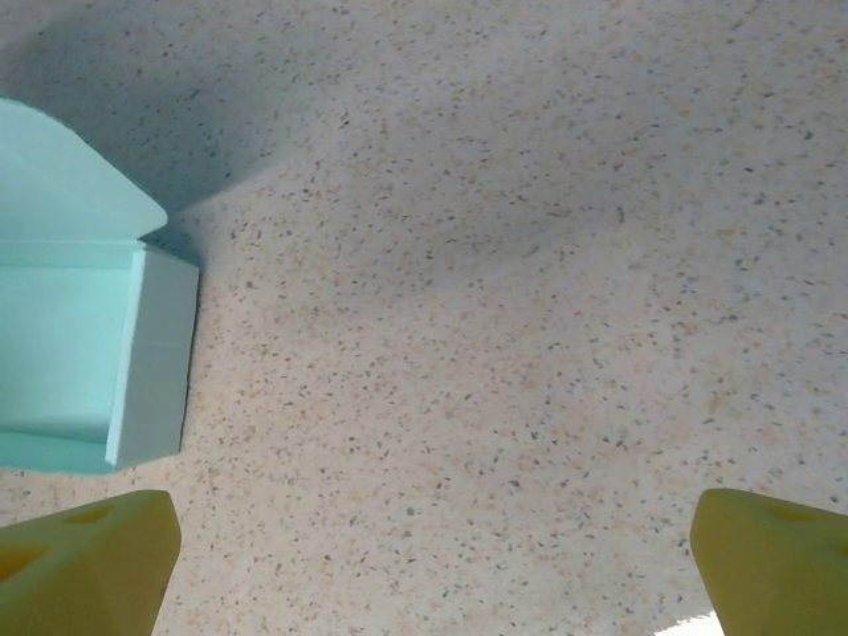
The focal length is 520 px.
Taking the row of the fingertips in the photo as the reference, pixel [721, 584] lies below it.
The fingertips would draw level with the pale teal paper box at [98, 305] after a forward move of 20.3 centimetres.
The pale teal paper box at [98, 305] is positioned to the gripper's left.
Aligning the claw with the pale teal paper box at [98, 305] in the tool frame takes 19.2 centimetres to the left and 5.0 centimetres down.
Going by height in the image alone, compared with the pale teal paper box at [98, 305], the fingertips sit lower.
